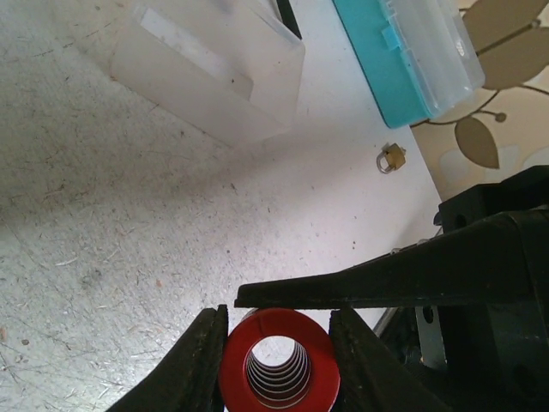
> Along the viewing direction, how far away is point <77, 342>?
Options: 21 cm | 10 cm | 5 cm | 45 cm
21 cm
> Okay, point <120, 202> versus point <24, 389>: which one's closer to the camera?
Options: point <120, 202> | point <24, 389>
point <24, 389>
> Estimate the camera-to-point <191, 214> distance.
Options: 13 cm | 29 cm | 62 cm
29 cm
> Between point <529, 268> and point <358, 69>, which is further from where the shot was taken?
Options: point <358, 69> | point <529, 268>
point <358, 69>
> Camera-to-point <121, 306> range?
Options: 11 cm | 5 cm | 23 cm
23 cm
